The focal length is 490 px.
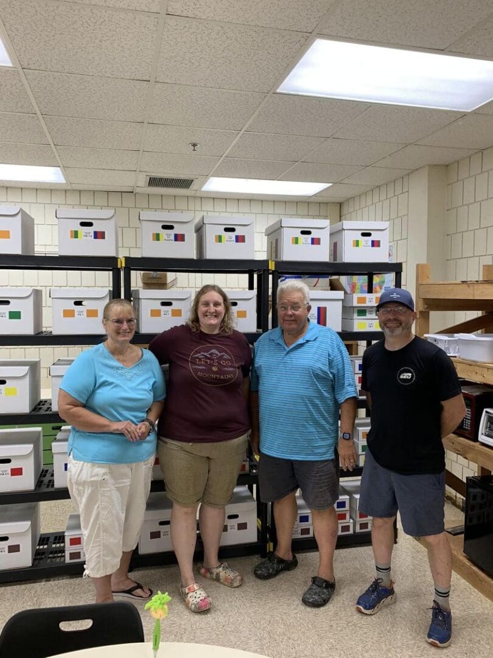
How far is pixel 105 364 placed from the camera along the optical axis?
234 centimetres

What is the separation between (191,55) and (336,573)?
118 inches

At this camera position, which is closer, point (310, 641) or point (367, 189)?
point (310, 641)

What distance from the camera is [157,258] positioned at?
289 centimetres

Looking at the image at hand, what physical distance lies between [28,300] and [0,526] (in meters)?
1.26

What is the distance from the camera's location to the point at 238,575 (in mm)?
2787

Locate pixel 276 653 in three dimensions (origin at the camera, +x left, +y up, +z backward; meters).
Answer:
(-0.13, -1.47, -2.21)

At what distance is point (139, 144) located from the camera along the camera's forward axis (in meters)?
3.89

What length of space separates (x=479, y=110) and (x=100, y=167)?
3252 mm

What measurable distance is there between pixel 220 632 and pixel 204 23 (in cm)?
284

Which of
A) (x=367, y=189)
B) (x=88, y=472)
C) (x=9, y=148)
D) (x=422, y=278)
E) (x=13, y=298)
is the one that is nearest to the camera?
(x=88, y=472)

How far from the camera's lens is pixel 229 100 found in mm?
3021

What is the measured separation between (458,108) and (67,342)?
2822mm

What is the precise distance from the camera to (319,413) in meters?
2.56

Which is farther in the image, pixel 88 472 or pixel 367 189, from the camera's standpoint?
pixel 367 189

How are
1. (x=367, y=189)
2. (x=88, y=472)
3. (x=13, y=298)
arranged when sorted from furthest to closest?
(x=367, y=189) → (x=13, y=298) → (x=88, y=472)

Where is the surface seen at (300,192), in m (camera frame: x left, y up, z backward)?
(-0.63, 1.60, -5.72)

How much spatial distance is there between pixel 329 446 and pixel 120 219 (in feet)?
14.1

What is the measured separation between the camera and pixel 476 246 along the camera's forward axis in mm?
4066

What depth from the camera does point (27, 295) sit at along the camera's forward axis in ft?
8.95

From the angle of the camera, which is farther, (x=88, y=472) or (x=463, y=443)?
(x=463, y=443)

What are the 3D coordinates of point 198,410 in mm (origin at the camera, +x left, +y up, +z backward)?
(251, -422, -2531)

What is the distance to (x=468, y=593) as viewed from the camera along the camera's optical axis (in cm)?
270
